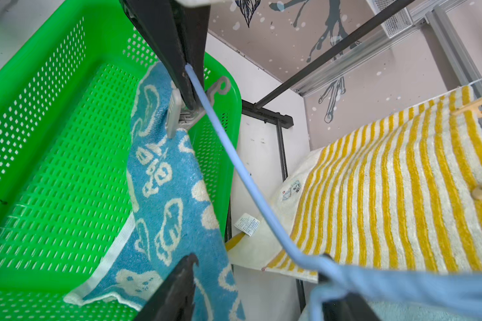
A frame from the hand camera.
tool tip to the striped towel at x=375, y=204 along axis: 5.7 inches.
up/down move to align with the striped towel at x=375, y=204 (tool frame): Down by 3.8 inches.
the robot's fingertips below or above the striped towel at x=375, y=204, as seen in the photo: Below.
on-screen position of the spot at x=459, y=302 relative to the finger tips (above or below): Below.
